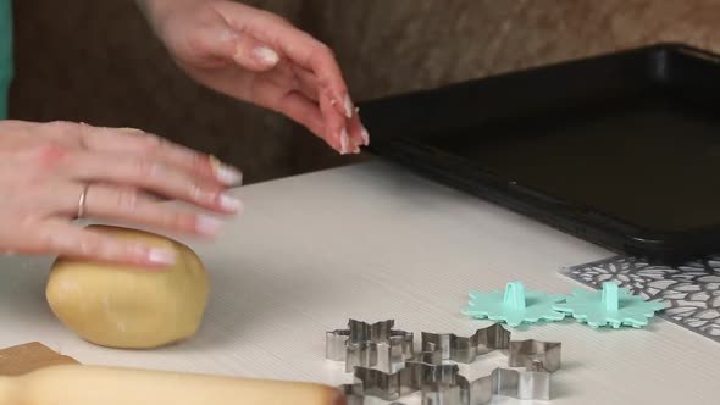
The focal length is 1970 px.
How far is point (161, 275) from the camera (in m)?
1.061
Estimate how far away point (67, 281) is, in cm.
106.6
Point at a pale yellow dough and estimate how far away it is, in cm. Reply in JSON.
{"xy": [131, 297], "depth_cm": 105.8}
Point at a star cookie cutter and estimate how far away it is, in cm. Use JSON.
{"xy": [465, 344], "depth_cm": 107.4}
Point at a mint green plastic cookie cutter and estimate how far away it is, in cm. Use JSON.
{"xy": [609, 308], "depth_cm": 113.3}
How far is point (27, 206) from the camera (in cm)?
107.0
